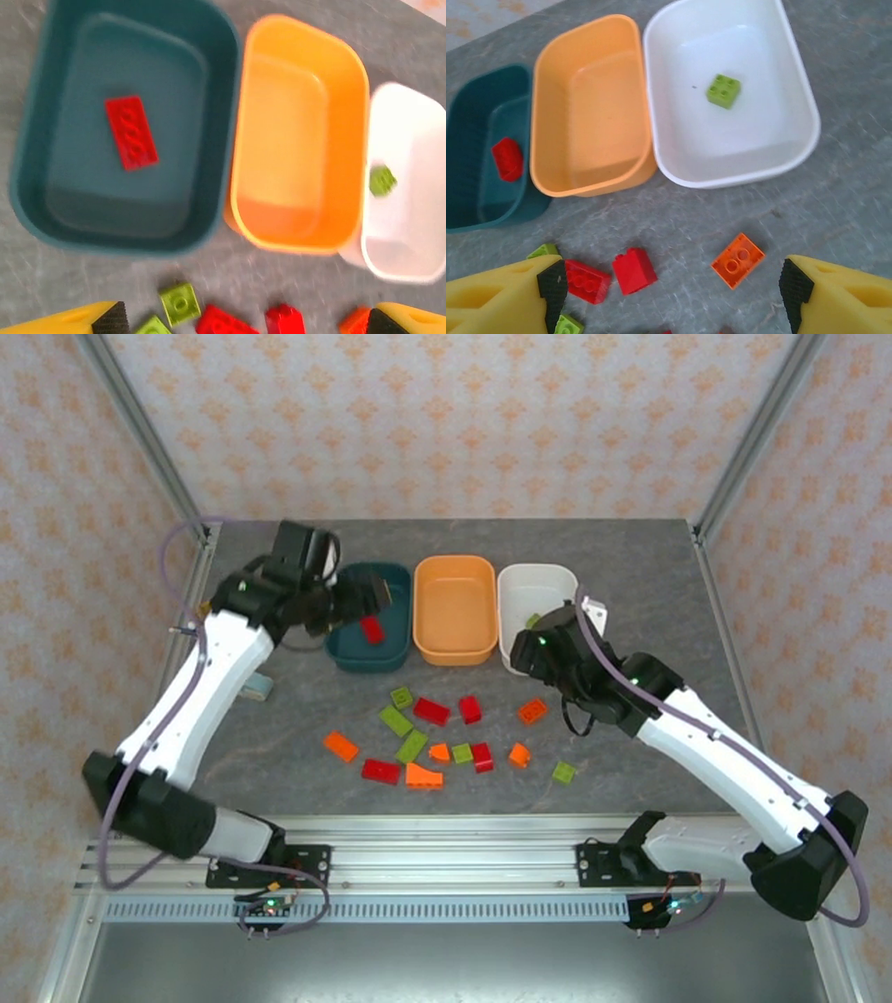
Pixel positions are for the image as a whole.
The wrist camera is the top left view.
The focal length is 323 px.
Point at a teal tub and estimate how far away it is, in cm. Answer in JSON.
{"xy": [34, 205], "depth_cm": 26.2}
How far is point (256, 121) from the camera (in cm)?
38.6
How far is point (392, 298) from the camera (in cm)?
46.9
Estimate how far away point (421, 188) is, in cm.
47.8
